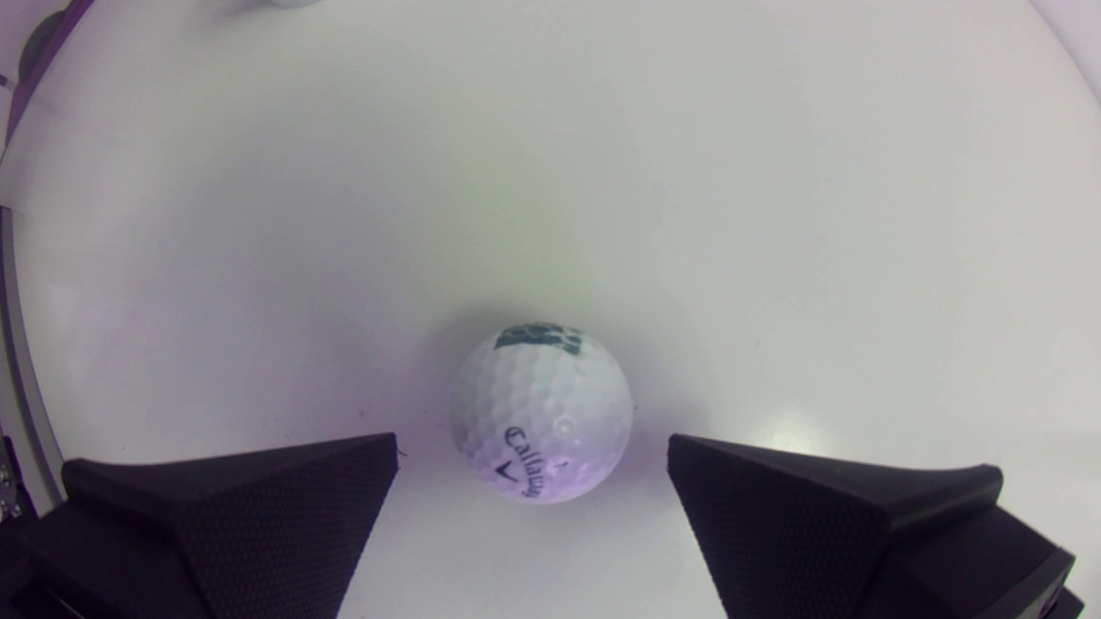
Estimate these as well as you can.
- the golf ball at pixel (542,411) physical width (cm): 4.1
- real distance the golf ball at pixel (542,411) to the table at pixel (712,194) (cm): 9.0
